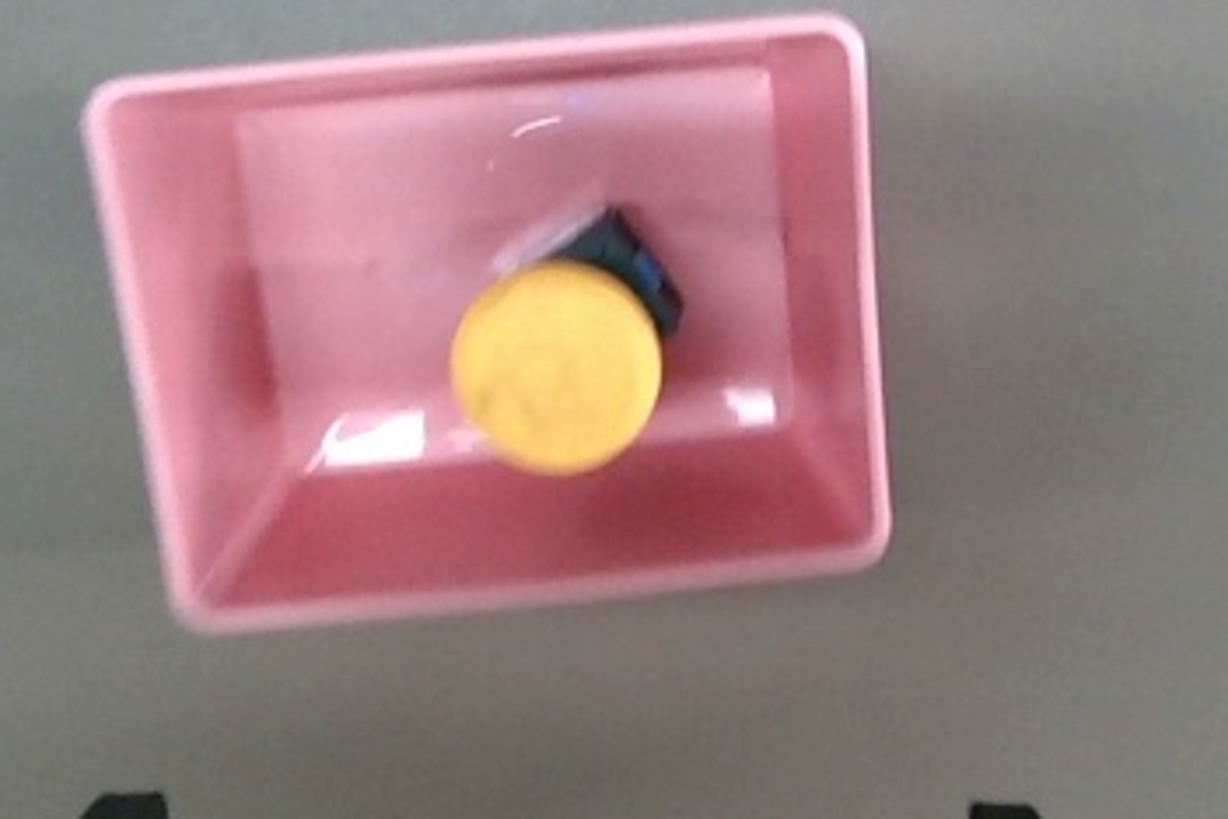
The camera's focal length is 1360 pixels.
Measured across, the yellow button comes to 38 millimetres.
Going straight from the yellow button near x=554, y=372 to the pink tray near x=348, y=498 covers 97 millimetres.
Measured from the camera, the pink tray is 323 millimetres away.
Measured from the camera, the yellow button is 250 millimetres away.
